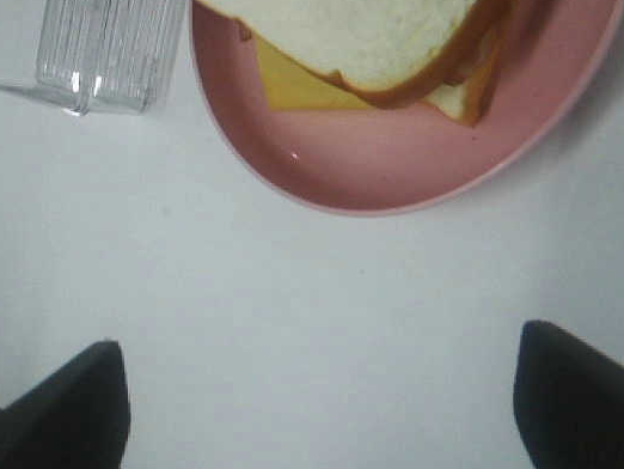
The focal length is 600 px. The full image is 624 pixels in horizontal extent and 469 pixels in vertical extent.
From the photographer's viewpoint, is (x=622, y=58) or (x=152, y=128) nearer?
(x=622, y=58)

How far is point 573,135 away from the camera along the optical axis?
0.244 metres

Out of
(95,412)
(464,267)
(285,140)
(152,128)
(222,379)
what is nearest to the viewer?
(95,412)

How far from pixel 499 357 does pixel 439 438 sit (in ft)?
0.159

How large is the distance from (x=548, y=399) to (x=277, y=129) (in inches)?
8.99

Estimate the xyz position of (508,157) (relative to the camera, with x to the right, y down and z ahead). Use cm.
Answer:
(7.4, -2.9, 22.5)

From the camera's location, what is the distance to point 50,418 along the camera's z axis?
8.9cm

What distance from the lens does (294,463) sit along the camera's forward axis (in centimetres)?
32.1

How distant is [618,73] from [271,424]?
0.238 m

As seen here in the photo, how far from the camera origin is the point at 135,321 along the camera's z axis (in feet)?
1.266

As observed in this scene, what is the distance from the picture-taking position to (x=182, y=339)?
1.196ft

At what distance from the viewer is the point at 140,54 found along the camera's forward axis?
37.3 centimetres

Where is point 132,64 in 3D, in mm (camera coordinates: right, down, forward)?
(-114, -108, 377)

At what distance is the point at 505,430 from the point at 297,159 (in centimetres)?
15.7

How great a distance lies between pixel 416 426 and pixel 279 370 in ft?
0.264

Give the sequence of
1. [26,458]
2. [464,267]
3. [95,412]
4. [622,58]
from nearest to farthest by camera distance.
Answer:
[26,458]
[95,412]
[622,58]
[464,267]

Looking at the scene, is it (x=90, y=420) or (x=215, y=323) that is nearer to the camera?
(x=90, y=420)

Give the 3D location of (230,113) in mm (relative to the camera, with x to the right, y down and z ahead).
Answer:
(-42, -63, 308)

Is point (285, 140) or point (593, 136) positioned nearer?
point (593, 136)

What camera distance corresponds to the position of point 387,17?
22.3cm

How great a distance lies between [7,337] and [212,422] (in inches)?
8.17

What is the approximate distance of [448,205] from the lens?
272mm

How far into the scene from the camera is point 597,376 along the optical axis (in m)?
0.095
